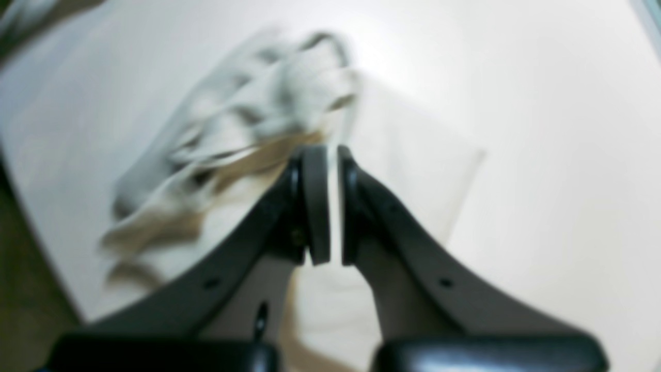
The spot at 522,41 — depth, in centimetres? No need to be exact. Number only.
27
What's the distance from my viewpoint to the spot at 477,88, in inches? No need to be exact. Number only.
10
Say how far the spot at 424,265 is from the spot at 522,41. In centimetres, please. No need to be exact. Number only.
31
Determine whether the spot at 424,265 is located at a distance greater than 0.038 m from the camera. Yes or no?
Yes
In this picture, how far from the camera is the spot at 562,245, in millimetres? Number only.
255
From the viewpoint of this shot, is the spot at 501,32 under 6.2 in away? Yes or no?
No
